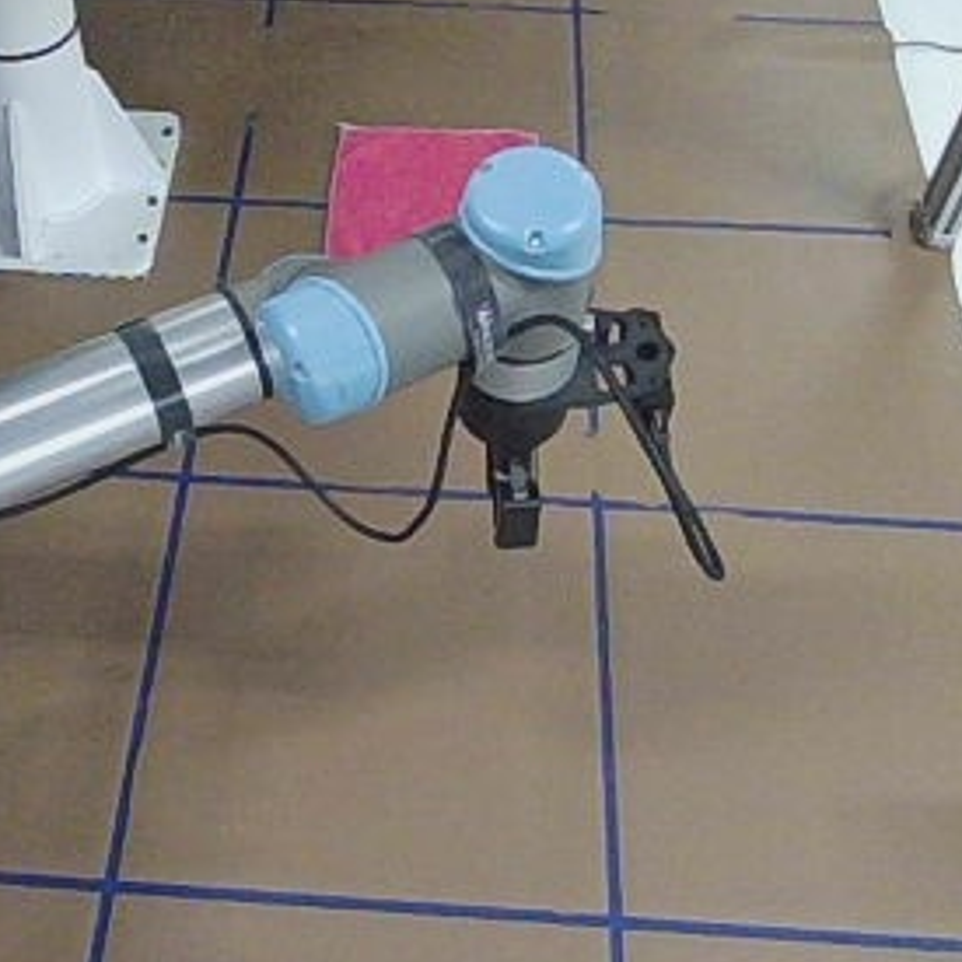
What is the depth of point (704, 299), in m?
1.393
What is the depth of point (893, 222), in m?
1.454
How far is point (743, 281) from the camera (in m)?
1.409
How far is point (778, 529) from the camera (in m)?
1.222
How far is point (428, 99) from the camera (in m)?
1.583
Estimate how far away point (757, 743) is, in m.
1.094
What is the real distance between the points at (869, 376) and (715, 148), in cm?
37.8
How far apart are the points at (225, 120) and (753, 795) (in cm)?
99.4
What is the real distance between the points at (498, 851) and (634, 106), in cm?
97.1
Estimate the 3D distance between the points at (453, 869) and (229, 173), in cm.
86.9
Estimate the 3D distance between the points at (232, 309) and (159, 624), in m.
0.440
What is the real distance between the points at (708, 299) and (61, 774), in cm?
83.5
